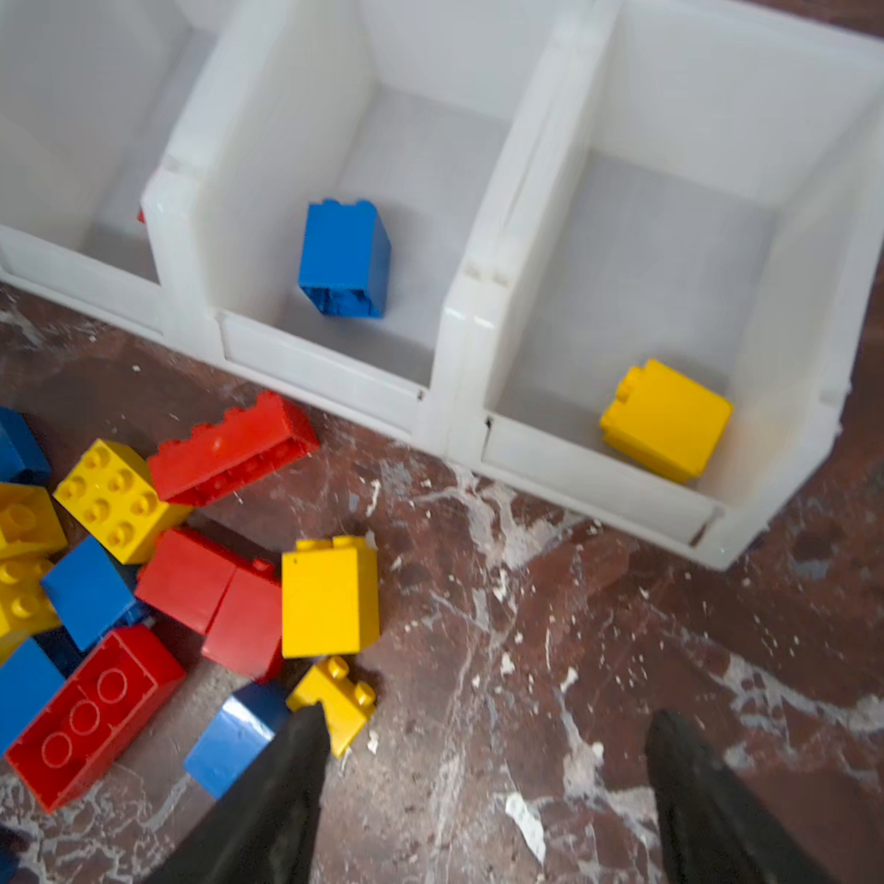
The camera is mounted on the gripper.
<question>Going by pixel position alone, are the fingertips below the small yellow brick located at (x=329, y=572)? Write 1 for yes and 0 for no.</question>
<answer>1.</answer>
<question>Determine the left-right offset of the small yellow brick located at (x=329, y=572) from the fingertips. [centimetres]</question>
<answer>Looks like 6.0 cm left.</answer>
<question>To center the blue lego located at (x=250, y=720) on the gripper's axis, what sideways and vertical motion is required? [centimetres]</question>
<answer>The alignment correction needed for the blue lego located at (x=250, y=720) in the gripper's own frame is 8.9 cm left and 9.3 cm down.</answer>
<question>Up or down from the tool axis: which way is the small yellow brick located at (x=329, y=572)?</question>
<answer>Move down.</answer>
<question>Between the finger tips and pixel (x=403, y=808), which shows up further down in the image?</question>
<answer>In the image, pixel (x=403, y=808) appears further down.</answer>
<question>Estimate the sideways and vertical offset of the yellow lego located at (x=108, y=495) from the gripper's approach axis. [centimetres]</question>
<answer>The gripper should go 16.9 cm left and 3.5 cm down.</answer>
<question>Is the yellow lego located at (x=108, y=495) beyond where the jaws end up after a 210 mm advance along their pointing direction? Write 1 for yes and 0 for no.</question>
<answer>0</answer>
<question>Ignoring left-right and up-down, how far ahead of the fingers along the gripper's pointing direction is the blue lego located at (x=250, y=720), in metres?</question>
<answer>About 0.070 m along the axis.</answer>
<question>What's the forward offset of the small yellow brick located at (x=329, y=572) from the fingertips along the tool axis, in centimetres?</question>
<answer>Close to 10.0 cm.</answer>
